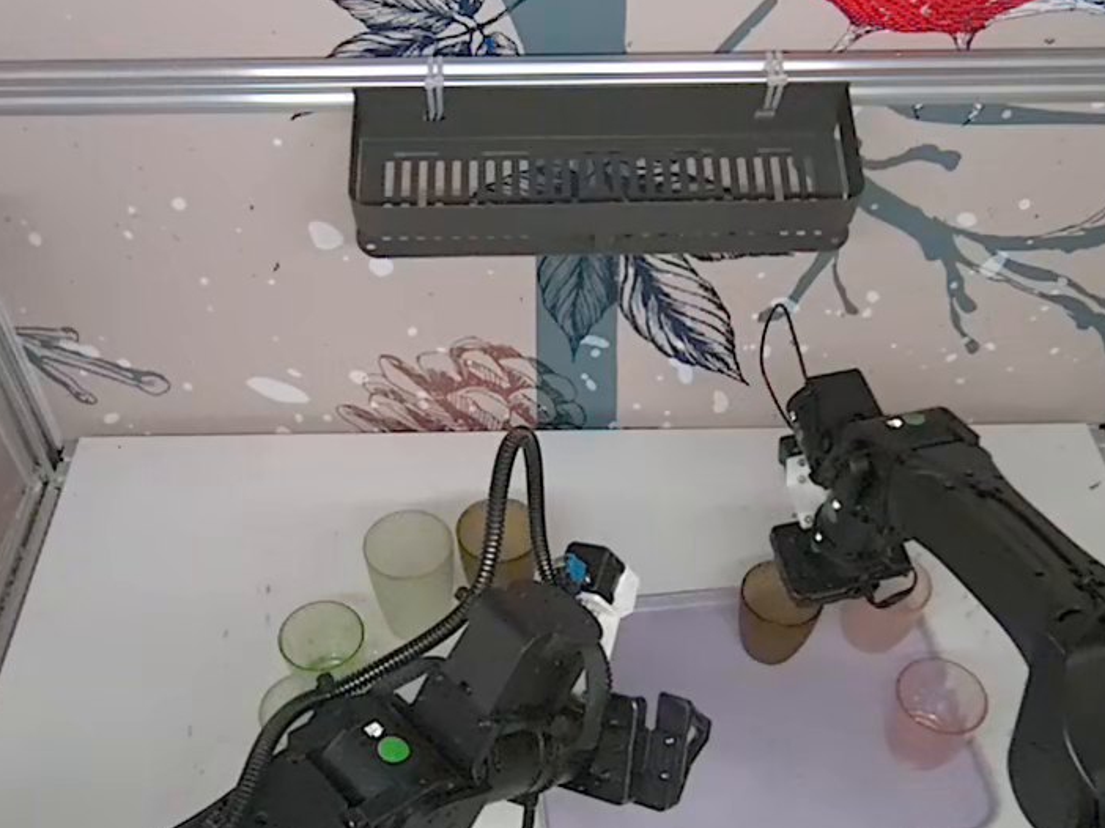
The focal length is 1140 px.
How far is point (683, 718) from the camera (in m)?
0.671
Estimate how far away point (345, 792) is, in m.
0.527
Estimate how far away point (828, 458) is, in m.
0.794
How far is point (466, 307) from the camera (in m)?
1.151
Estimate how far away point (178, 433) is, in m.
1.253
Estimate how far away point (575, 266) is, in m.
1.121
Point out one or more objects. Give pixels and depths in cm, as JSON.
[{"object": "pink smooth glass", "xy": [924, 729], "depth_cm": 92.2}, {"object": "lilac plastic tray", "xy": [800, 753], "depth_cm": 98.5}, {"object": "black corrugated cable hose", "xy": [461, 609], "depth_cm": 58.6}]
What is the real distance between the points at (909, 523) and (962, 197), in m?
0.473
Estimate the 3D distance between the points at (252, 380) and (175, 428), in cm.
11.1
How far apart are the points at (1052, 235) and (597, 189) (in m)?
0.438
